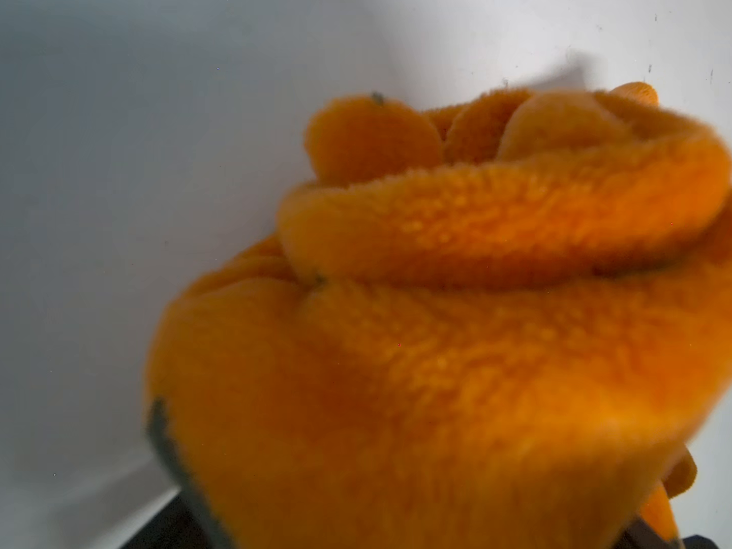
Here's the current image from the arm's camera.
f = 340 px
which nearer the point at (219, 489) or the point at (26, 427)	the point at (219, 489)
farther-by the point at (621, 51) vs the point at (0, 196)	0.109 m
farther target (the point at (34, 90), the point at (661, 542))	the point at (34, 90)
